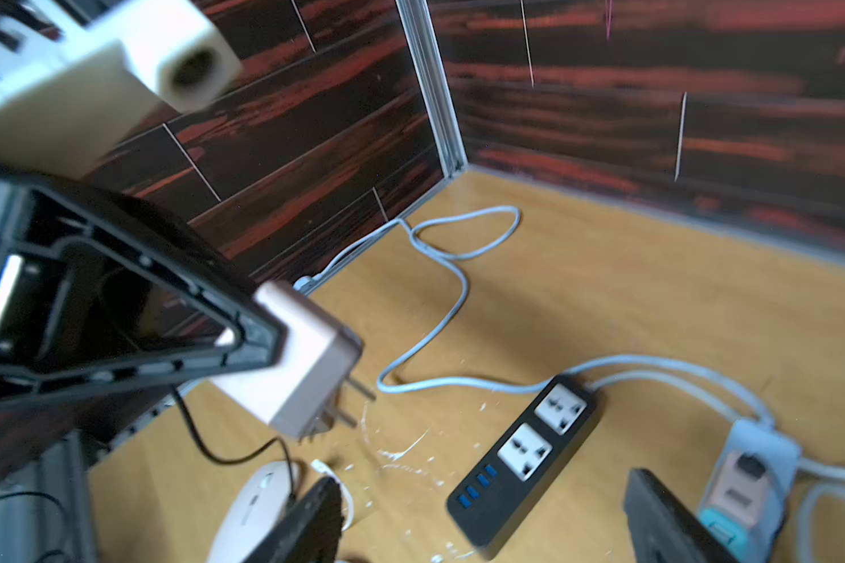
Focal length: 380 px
the power strip at <492, 500> along-axis distance ahead of gripper (mm): 141
